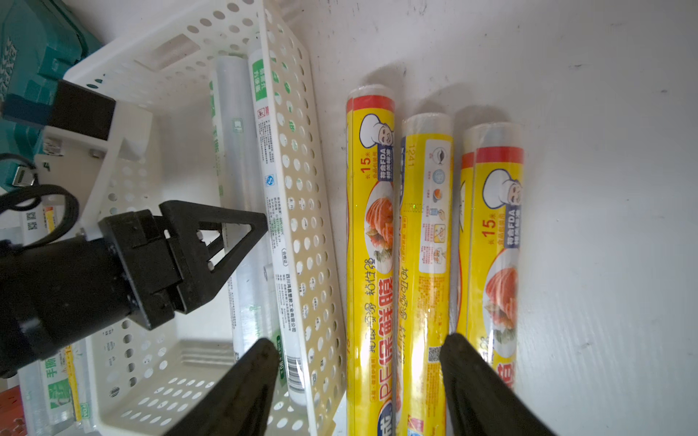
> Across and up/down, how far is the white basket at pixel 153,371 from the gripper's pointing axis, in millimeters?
236 millimeters to the left; 199 millimeters down
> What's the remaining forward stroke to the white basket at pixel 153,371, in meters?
0.118 meters
